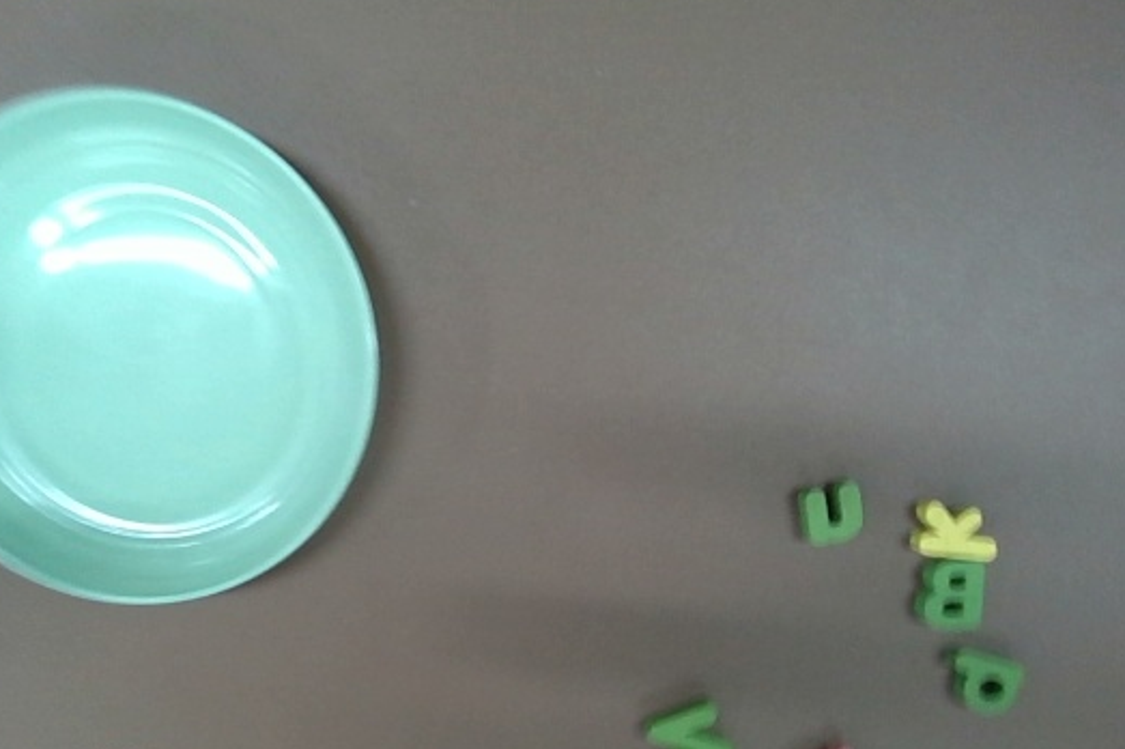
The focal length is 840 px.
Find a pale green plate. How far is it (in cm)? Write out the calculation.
Pixel: (121, 343)
Opposite edges: (122, 91), (122, 601)
Size in pixels = 601 - 91 = 510 px
Real size ≈ 19.9 cm
Distance from the camera = focal length * real size / size in pixels = 840 * 19.9 / 510 = 32.8 cm
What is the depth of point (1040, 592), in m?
0.36
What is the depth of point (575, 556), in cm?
36.5
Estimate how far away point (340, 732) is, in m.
0.38
